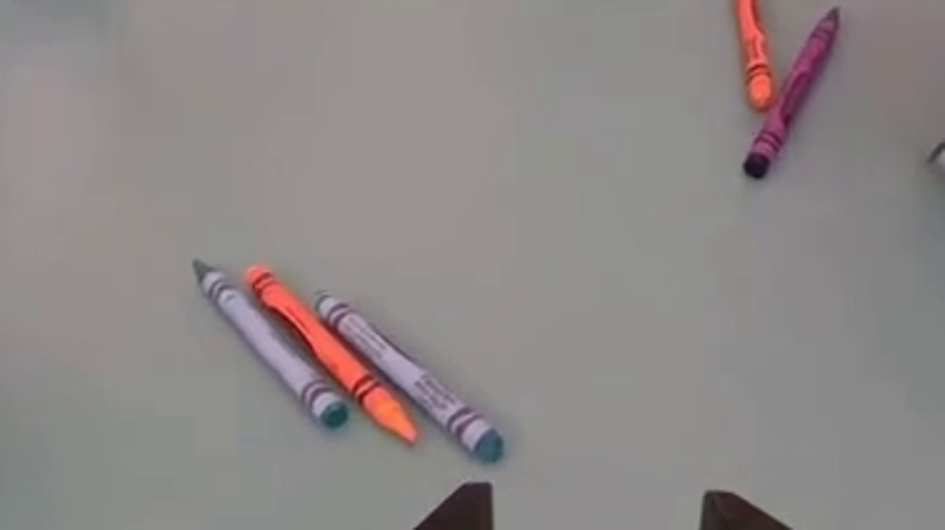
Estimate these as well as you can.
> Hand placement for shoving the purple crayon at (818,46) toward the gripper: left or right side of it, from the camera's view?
Right
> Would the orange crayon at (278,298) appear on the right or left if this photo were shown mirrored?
Right
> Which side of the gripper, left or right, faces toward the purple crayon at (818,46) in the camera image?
Right
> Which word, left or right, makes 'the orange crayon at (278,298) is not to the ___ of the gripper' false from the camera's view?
Left
